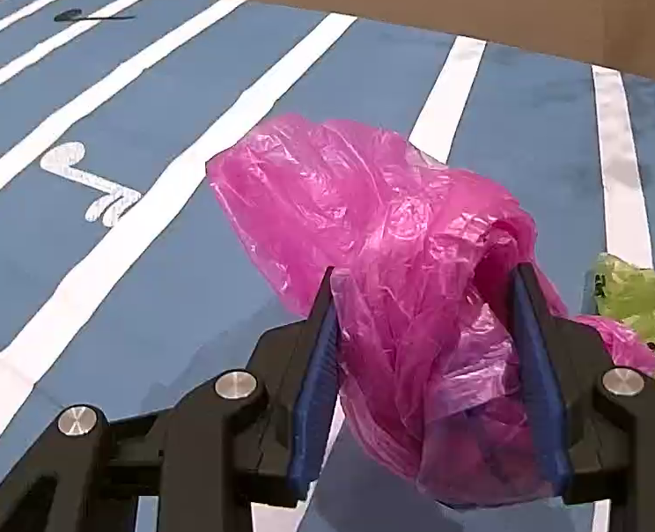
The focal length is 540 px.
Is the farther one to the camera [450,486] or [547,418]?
[450,486]

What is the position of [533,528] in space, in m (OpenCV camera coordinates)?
(0.070, 0.103, 0.178)

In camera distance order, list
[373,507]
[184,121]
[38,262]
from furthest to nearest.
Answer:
[184,121], [38,262], [373,507]

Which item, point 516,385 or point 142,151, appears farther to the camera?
point 142,151

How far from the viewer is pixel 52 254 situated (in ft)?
0.91

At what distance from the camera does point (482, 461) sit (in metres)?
0.10

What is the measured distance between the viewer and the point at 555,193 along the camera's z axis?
309mm

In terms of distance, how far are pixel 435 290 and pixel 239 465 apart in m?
0.05

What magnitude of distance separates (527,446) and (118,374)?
186 millimetres

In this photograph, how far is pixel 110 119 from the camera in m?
0.37

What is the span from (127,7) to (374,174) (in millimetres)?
540

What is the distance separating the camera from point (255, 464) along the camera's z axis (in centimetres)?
7.2

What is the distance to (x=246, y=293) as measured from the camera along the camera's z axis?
263 millimetres

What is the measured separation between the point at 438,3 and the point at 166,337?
2.684 feet

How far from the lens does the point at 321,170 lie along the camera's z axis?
13.3 cm

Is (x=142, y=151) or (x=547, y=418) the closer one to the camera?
(x=547, y=418)

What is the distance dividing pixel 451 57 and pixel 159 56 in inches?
10.32

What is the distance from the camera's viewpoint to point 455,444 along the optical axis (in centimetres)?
10.5

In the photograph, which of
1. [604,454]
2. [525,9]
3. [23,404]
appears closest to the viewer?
[604,454]

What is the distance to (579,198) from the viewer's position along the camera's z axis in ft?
1.00

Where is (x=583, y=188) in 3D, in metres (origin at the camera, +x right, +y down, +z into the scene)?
(0.160, -0.045, 0.312)

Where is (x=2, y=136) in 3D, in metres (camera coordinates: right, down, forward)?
(-0.257, -0.082, 0.359)

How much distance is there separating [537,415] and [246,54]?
0.43 meters
